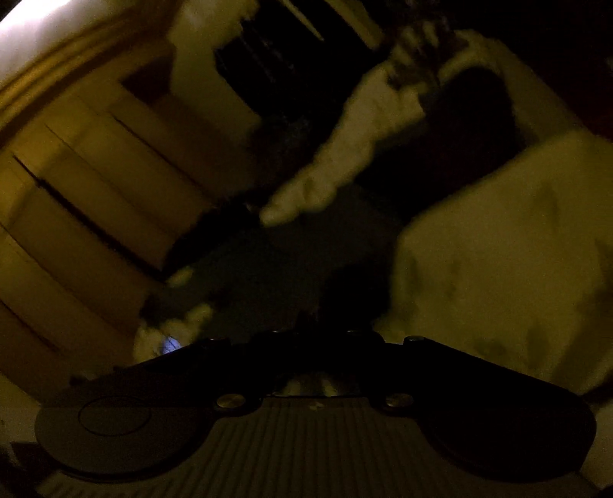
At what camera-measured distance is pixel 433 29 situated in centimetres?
50.6

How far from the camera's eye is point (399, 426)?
0.182ft

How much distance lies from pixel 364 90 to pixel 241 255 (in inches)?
25.04

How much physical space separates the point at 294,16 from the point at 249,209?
5.245 feet

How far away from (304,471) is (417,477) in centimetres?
2.2

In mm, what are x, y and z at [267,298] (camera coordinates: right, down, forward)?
(-85, 76, 524)

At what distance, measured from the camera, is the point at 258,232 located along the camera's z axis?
2.368 feet

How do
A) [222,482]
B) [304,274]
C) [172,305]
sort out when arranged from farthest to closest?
[172,305] > [304,274] > [222,482]

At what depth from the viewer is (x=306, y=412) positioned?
61mm

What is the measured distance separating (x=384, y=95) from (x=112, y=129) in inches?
83.45

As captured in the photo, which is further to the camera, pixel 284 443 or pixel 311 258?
pixel 311 258

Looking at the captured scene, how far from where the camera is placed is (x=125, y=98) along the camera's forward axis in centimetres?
183.9

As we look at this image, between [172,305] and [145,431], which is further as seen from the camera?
[172,305]

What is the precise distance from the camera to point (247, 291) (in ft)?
1.86

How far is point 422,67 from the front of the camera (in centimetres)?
56.0

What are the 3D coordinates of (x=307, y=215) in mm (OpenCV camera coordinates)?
(-13, -93, 630)

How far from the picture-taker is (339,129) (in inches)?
31.18

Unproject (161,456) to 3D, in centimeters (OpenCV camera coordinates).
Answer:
(-3.1, 4.1, 4.2)

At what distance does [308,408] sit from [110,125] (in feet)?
8.34

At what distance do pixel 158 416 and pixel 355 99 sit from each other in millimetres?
946

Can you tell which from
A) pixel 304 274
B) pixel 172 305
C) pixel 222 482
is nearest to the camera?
pixel 222 482

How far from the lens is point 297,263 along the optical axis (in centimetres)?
54.2

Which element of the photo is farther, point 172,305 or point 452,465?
point 172,305
